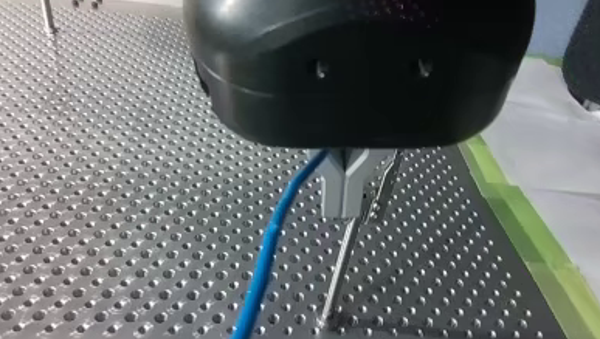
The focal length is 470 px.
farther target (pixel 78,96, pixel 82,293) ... pixel 78,96
